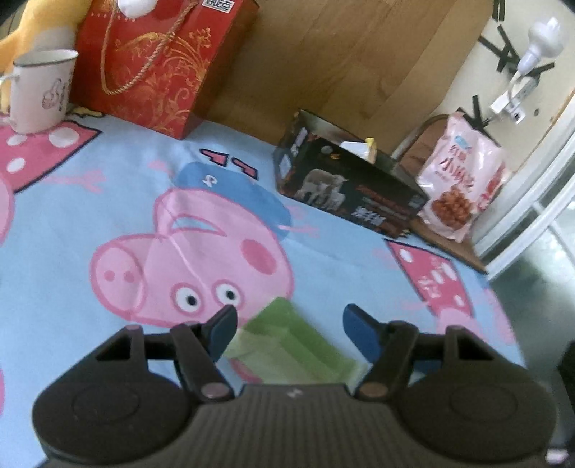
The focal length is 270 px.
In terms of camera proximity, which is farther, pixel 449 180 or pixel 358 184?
pixel 449 180

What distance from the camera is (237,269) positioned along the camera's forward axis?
8.14 inches

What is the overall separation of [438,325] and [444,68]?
42.7cm

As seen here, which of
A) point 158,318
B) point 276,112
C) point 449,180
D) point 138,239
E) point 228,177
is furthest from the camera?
point 449,180

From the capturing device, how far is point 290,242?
260mm

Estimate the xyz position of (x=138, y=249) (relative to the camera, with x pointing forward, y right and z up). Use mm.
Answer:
(170, -112, -1)

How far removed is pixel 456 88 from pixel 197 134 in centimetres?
48.7

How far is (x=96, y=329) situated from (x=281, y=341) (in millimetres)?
125

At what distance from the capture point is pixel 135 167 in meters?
0.219

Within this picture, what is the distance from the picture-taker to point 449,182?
0.449 meters

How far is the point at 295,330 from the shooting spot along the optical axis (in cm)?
19.4

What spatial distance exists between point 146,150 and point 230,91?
0.199m

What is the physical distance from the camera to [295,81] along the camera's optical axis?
370mm

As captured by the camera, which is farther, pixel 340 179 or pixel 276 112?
pixel 276 112

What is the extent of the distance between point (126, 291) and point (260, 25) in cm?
39.0

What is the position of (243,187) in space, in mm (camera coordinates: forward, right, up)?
(284, -55, 66)

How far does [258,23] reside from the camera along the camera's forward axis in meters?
0.290

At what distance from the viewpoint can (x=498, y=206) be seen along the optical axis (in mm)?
616

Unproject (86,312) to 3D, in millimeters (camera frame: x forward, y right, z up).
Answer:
(122, -124, -38)

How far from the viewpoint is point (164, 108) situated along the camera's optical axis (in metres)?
0.263

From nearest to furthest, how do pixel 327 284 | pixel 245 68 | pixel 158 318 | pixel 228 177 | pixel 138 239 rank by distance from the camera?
pixel 158 318, pixel 138 239, pixel 327 284, pixel 228 177, pixel 245 68

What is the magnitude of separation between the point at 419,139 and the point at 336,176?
0.297 metres

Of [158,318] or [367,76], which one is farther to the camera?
[367,76]
